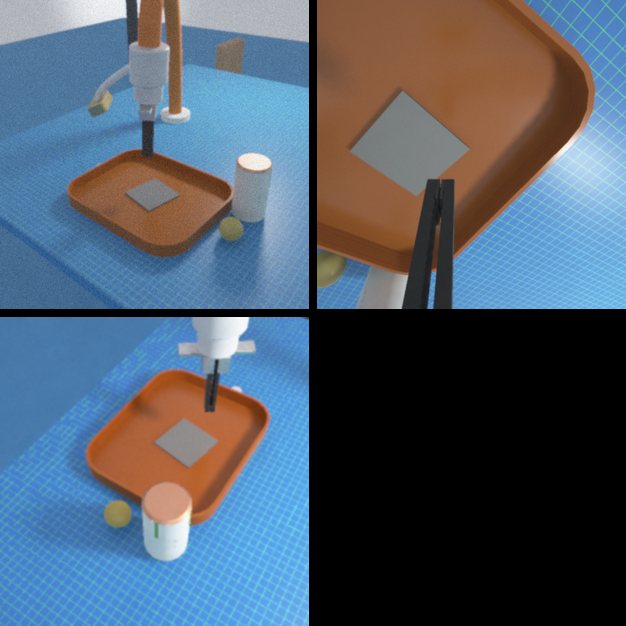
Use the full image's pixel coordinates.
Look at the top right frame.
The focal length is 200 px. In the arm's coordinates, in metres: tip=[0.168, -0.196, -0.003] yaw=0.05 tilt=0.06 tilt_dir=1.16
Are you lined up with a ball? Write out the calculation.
Ball: at (325, 269)
Going straight down, the gripper lands at: (445, 139)
Error right in the picture: about -0.144 m
Error up in the picture: about -0.157 m
Picture right, in the arm's axes = (cos(yaw), sin(yaw)) = (cos(0.05), sin(0.05)) = (0.999, 0.050)
Picture up, in the arm's axes = (-sin(yaw), cos(yaw)) = (-0.050, 0.999)
Move = error right * picture right + error up * picture up = -0.144 * (0.999, 0.050) + (-0.157) * (-0.050, 0.999) = (-0.136, -0.164) m
New position = tip + move = (0.168, -0.196) + (-0.136, -0.164) = (0.032, -0.360) m
Distance to move = sqrt((-0.136)^2 + (-0.164)^2) = 0.213 m
Lined up (within 0.02 m)? 0.213 >= 0.02, so no
